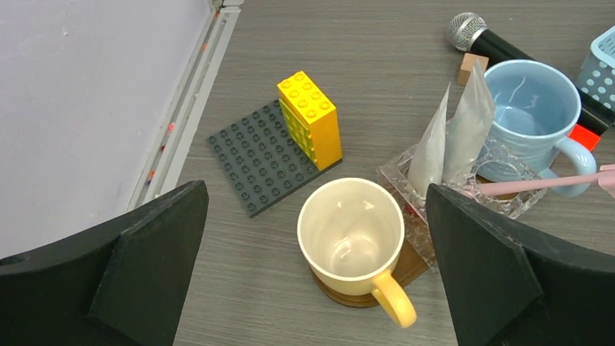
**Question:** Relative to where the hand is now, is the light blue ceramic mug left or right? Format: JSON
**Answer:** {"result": "right"}

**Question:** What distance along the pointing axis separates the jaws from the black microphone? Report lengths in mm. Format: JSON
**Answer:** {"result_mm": 343}

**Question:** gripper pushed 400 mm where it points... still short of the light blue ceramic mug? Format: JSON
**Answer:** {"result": false}

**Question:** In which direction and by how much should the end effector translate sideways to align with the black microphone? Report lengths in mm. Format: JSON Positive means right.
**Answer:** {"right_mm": 200}

